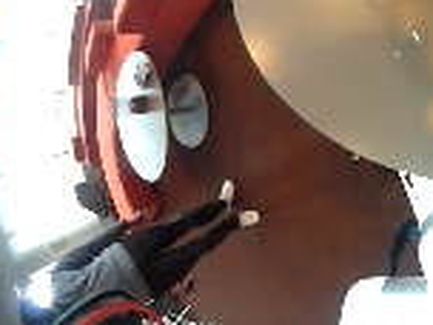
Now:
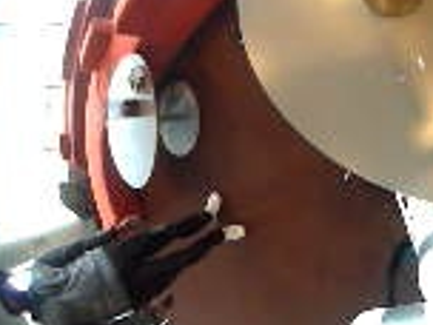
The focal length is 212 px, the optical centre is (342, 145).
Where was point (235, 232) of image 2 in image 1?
[250, 218]
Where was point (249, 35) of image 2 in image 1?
[245, 23]
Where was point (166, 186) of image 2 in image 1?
[180, 178]
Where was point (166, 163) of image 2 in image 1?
[179, 155]
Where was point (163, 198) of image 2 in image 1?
[178, 189]
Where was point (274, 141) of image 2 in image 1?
[283, 126]
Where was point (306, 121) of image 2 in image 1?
[306, 103]
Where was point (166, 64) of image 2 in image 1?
[170, 58]
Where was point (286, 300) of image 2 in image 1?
[302, 282]
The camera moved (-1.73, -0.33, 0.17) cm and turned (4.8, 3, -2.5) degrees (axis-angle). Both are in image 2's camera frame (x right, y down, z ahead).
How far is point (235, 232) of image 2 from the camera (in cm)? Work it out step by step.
Same point in image 1: (250, 218)
Lens distortion: too large to triangulate
Estimated depth ≈ 131.4 cm
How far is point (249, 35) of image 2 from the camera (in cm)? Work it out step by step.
Same point in image 1: (245, 23)
Lens distortion: too large to triangulate
Estimated depth ≈ 36.9 cm
